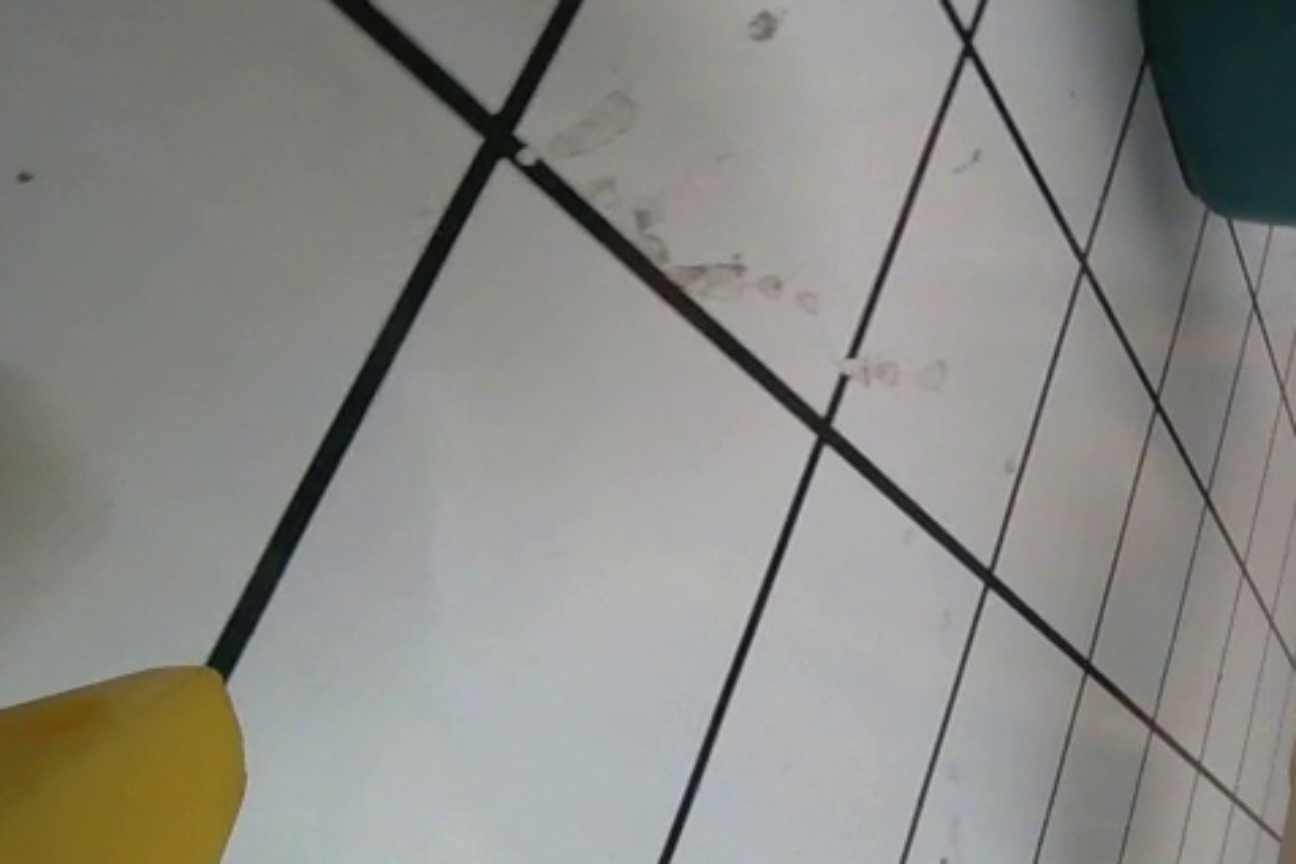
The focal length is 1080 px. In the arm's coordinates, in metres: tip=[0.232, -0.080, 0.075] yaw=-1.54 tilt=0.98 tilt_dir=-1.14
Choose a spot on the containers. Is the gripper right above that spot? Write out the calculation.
Containers: at (1272, 31)
Where the gripper would land: (329, 565)
Offset right in the picture ≈ 0.274 m
Offset up in the picture ≈ 0.092 m
Picture right, in the arm's axes = (cos(yaw), sin(yaw)) = (cos(-1.54), sin(-1.54)) = (0.031, -1.000)
Picture up, in the arm's axes = (-sin(yaw), cos(yaw)) = (1.000, 0.031)
Move = offset right · picture right + offset up · picture up = 0.274 · (0.031, -1.000) + 0.092 · (1.000, 0.031) = (0.100, -0.271) m
Target = tip + move = (0.232, -0.080) + (0.100, -0.271) = (0.332, -0.351) m
Distance to move = √(0.100² + (-0.271)²) = 0.289 m
Lined up (within 0.02 m)? 0.289 ≥ 0.02, so no
